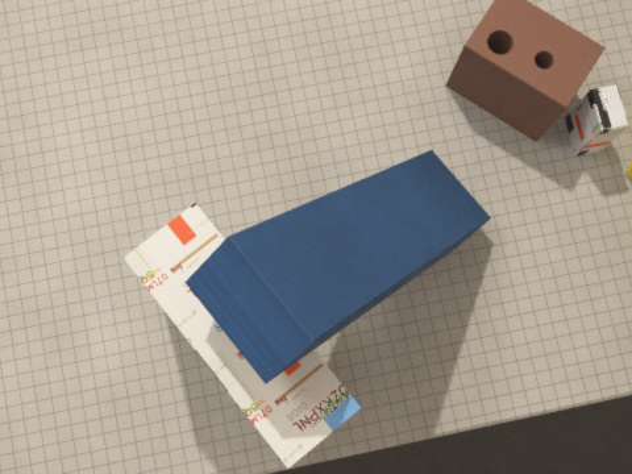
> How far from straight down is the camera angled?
~12 deg
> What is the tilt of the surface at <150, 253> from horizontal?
~0 deg
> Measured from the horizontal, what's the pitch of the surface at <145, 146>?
~0 deg
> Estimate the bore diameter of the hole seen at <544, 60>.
~0.011 metres
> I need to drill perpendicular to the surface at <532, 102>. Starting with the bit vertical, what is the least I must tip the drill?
~90 deg
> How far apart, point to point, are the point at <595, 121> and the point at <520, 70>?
~0.056 metres
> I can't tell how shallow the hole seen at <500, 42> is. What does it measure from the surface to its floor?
~0.025 metres
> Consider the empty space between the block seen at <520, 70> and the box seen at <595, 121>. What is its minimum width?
~0.006 metres
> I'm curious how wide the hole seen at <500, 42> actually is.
~0.015 metres
